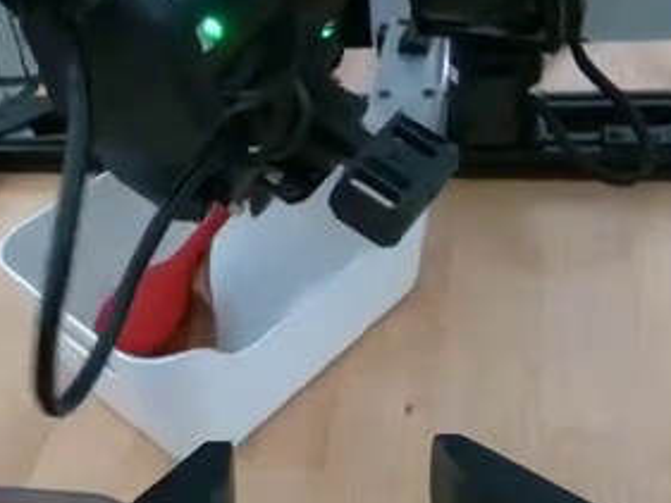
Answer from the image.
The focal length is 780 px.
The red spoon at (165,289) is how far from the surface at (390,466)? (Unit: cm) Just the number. 13.8
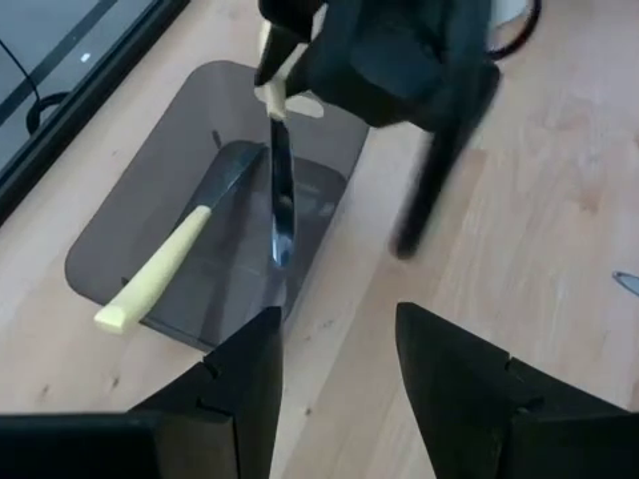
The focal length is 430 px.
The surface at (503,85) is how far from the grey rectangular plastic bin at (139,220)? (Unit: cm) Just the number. 35.0
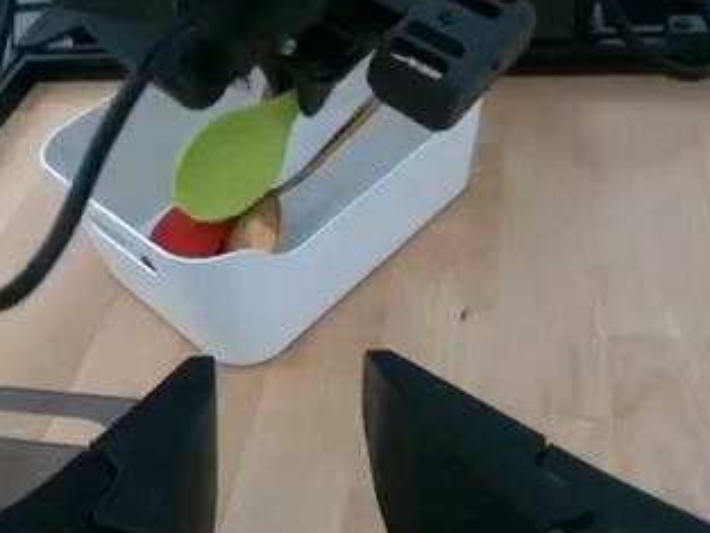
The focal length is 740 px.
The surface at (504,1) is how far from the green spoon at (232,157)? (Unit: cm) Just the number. 12.8
